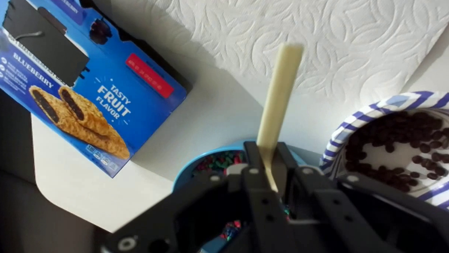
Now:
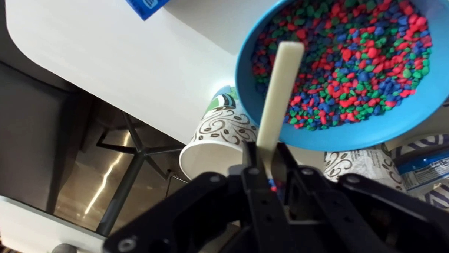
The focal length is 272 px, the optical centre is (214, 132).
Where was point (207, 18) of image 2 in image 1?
[159, 164]
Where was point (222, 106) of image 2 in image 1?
hidden
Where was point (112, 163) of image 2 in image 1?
out of view
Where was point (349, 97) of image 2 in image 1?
hidden
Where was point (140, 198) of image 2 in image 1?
out of view
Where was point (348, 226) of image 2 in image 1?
on the gripper
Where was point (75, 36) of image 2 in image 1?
[75, 183]
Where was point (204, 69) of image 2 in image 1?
hidden
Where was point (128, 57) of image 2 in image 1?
[113, 194]
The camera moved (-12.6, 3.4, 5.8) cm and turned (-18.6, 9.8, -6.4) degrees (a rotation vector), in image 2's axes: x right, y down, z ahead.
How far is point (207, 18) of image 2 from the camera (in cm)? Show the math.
Same point in image 1: (159, 164)
Lens distortion: small
Corrected for the turn = (159, 164) rotated by (18.6, -9.8, 6.4) degrees = (108, 64)
Parallax in x = 108 - 207 = -99 px
Pixels from centre = 108 - 214 = -106 px
Depth = (focal length * move right - pixels from centre * move ahead) / parallax = (272 * (-12.6) - (-106) * 5.8) / (-99) = (-3427.2 - (-614.8)) / (-99) = -2812.4 / (-99) = 28.4 cm
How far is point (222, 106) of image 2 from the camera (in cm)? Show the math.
Same point in image 1: hidden, so can't triangulate
Depth ≈ 29.7 cm
